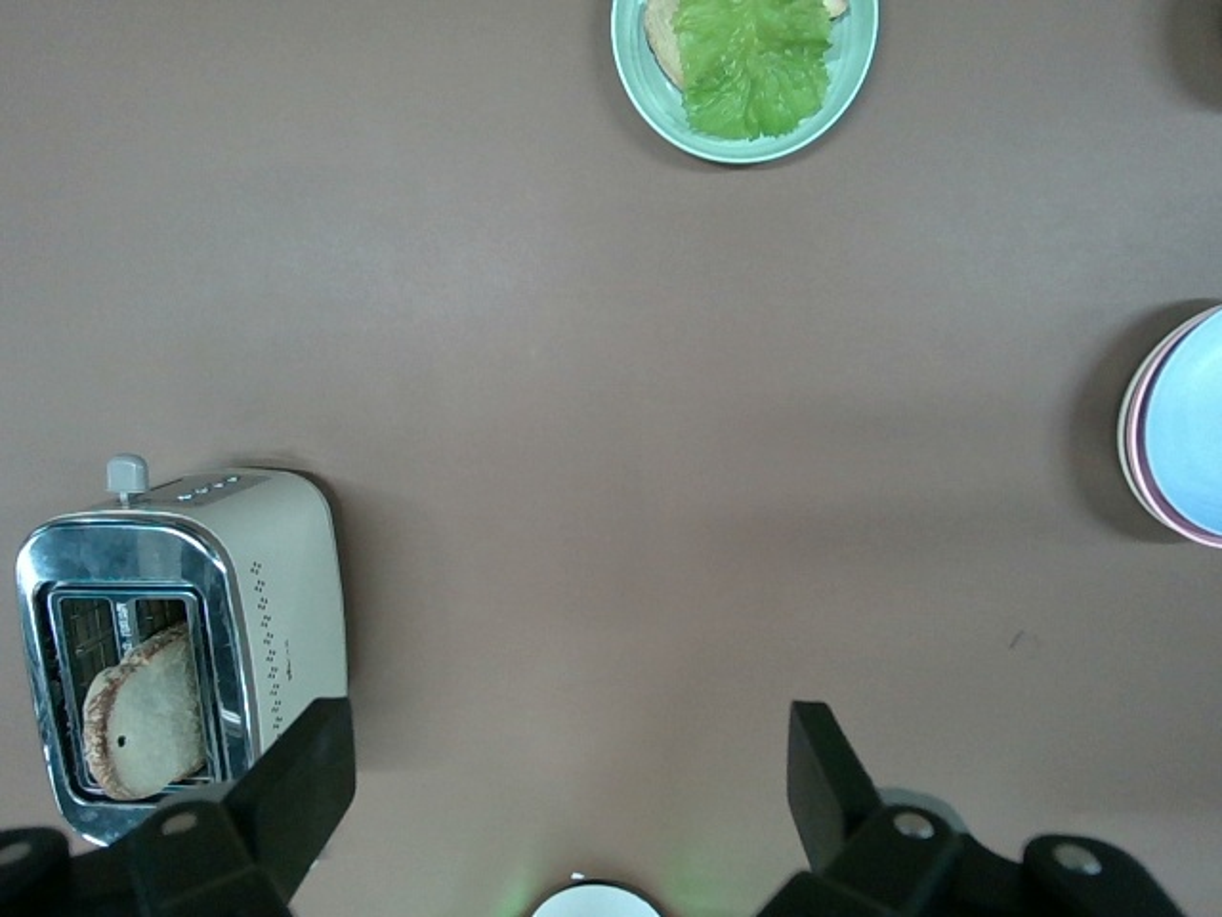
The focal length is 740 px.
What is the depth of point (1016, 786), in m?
0.682
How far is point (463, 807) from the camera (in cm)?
70.9
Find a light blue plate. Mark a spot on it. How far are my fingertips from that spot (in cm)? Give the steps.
Where the fingertips would meet: pixel (570, 746), depth: about 16.4 cm
Light blue plate: pixel (1186, 392), depth: about 58.3 cm
Ahead = object depth - fingertip depth = 58.3 - 16.4 = 41.9 cm
Right of the fingertips: about 46.3 cm
Down from the fingertips: about -12.1 cm
Distance = sqrt(ahead^2 + right^2 + down^2) = sqrt(41.9^2 + 46.3^2 + (-12.1)^2) = 63.6 cm
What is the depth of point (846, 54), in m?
0.559
